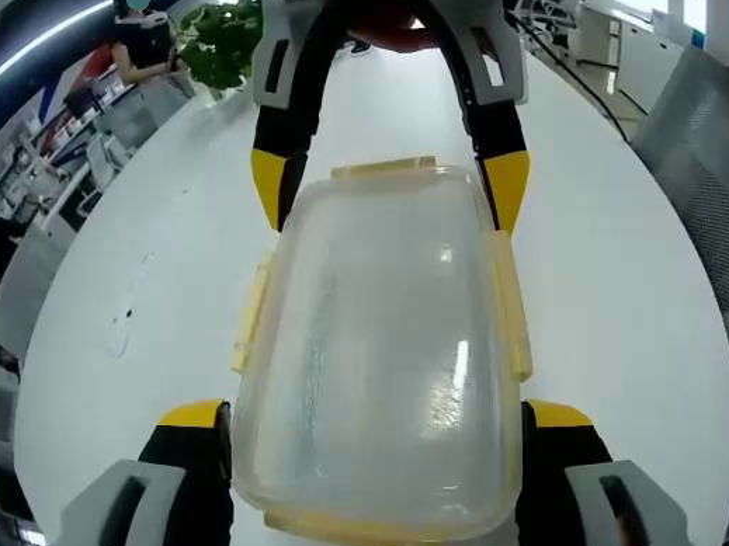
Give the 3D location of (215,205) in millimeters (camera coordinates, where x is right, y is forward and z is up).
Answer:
(-190, 337, 83)

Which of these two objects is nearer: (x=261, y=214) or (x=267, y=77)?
(x=267, y=77)

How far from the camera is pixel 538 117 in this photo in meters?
0.278

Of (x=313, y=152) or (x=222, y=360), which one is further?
(x=313, y=152)

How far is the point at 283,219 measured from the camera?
0.166m

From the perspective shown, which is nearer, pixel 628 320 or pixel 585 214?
pixel 628 320

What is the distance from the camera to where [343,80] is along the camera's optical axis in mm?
479

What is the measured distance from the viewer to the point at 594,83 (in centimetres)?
184.8

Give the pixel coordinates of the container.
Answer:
(375, 361)

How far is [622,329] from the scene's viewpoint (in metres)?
0.136

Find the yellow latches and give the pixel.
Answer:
(514, 319)

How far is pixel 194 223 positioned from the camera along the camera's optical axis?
330 millimetres

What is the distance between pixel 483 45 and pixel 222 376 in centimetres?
26.0

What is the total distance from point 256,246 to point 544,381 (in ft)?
0.838

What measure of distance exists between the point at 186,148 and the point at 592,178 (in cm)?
72.4

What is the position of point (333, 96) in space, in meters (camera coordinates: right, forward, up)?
(-0.058, 0.438, 0.297)

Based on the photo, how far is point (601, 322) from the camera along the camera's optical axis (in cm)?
14.5

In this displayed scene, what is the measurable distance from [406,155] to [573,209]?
0.171 m

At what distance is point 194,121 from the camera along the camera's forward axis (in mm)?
672

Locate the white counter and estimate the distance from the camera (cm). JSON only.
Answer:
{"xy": [143, 291], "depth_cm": 29.2}
